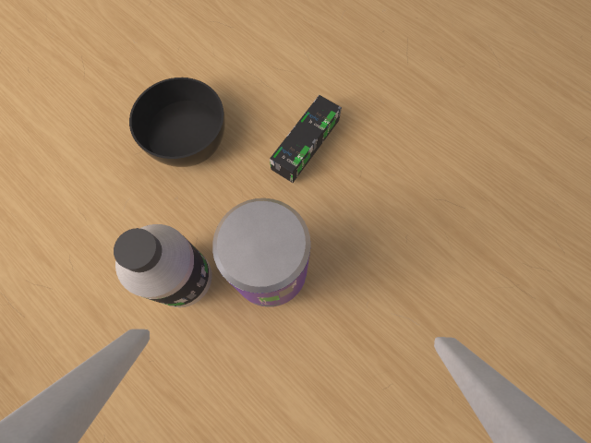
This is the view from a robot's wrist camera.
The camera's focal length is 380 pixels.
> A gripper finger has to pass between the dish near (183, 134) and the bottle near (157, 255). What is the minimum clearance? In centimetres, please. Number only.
8.6
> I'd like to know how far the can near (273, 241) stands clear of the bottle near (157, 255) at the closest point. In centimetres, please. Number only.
2.2
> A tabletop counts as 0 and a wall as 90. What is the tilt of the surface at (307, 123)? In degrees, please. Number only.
0
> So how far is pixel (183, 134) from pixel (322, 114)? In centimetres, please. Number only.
15.8
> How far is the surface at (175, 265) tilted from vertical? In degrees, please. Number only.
35
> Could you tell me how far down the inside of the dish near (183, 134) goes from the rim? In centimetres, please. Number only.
3.1
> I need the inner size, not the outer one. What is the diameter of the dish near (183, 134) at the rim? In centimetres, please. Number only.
9.5
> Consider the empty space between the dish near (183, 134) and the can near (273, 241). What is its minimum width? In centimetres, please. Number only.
10.0
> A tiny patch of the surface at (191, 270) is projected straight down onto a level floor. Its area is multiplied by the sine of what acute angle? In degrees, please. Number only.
1
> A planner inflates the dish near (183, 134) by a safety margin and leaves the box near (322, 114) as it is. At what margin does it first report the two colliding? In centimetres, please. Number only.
5.9
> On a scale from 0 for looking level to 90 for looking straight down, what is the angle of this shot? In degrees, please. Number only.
72
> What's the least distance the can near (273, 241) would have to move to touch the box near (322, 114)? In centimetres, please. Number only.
6.1
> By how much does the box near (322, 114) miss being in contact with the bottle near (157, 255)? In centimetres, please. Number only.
11.8
